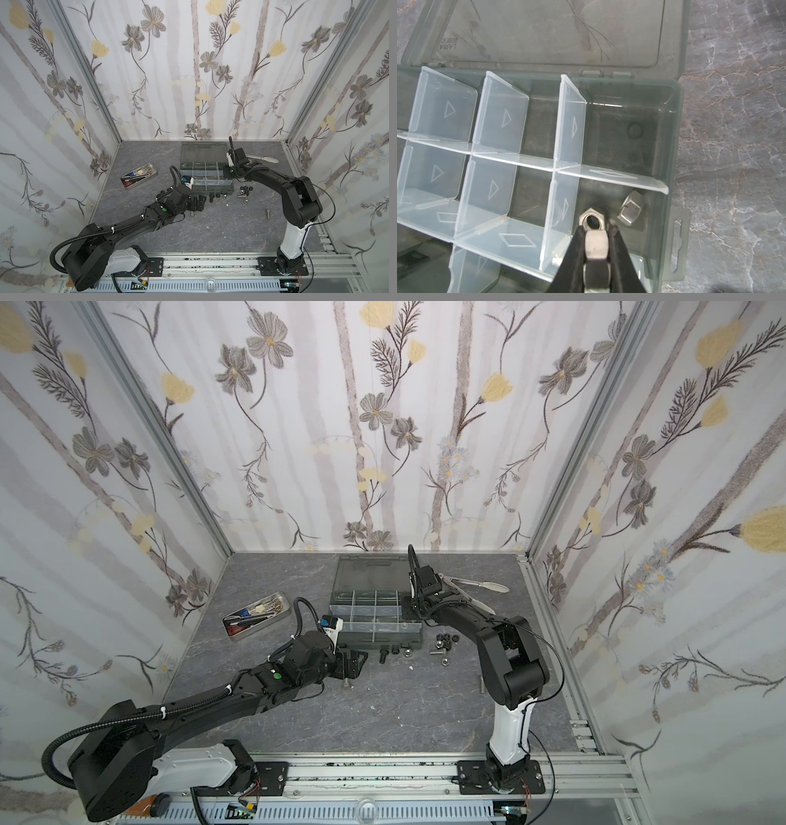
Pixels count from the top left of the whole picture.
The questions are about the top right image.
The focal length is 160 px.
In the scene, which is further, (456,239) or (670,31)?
(670,31)

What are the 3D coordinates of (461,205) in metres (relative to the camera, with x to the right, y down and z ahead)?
(-0.098, 0.041, 0.130)

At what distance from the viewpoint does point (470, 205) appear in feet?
0.450

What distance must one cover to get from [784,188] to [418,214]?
30.8 cm

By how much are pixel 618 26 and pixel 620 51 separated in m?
0.027

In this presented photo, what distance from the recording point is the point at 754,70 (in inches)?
5.28

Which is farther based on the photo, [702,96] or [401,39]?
[401,39]

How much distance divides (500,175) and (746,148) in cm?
21.9

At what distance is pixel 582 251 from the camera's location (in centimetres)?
7.3

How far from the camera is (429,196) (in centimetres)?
17.3

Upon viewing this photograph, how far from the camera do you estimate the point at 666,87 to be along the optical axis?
111mm

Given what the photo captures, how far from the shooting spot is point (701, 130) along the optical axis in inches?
5.60

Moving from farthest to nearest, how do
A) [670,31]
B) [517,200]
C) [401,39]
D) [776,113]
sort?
[401,39] > [517,200] > [670,31] > [776,113]

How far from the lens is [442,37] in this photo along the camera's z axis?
228mm

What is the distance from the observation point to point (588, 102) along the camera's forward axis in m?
0.166

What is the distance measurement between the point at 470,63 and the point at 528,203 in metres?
0.182

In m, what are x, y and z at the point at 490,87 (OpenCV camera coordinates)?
(-0.084, -0.047, 0.139)
